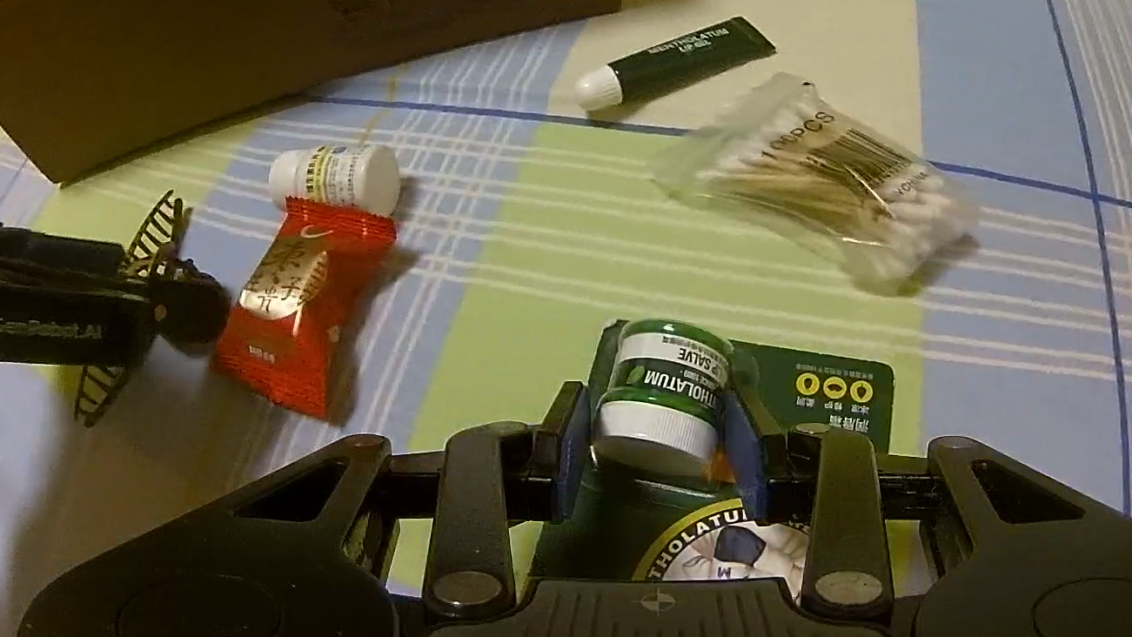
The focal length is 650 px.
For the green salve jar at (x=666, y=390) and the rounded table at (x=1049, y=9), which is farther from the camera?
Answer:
the rounded table
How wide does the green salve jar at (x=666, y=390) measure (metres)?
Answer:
about 0.025 meters
